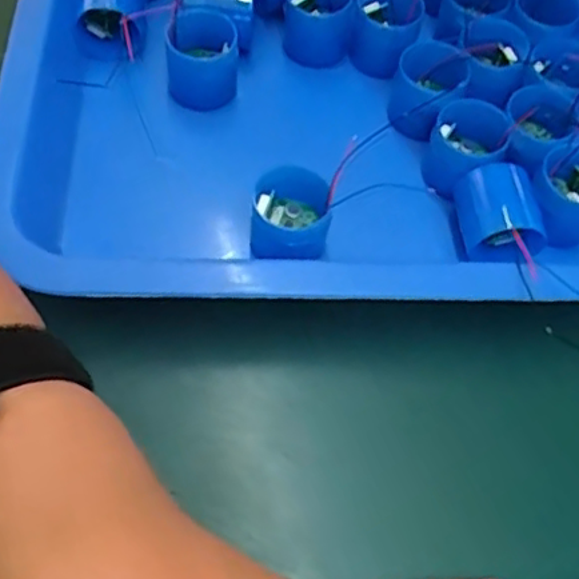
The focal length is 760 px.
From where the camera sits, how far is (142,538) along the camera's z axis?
18.9 centimetres

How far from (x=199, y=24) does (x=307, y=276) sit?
0.131 metres

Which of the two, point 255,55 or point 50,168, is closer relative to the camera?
point 50,168

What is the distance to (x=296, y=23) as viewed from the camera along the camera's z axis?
1.110 feet

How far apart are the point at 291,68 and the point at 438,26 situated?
70 millimetres

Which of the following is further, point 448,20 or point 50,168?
point 448,20

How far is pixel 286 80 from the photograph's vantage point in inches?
13.72

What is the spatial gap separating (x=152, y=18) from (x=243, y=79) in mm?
46

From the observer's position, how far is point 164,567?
0.186 metres

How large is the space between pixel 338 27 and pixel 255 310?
14.8 cm

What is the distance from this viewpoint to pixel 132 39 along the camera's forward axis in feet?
1.077

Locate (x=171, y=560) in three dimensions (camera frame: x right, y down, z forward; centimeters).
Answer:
(-2.9, 6.6, 18.9)

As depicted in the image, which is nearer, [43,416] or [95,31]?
[43,416]

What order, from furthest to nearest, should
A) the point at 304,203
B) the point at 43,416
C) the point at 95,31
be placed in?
the point at 95,31
the point at 304,203
the point at 43,416

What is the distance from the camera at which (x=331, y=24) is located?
330mm

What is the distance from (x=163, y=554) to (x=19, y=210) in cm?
14.7

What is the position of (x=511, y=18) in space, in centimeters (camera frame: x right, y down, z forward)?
(9.8, -11.9, 33.0)

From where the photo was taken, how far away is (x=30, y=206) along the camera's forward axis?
28.3cm

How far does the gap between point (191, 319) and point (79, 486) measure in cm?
7.5

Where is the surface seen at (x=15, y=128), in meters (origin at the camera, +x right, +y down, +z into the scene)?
(-0.103, -0.060, 0.285)

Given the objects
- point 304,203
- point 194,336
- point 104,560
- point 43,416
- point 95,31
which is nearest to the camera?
point 104,560

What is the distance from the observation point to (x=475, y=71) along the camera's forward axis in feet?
1.018

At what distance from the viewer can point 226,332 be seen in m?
0.255
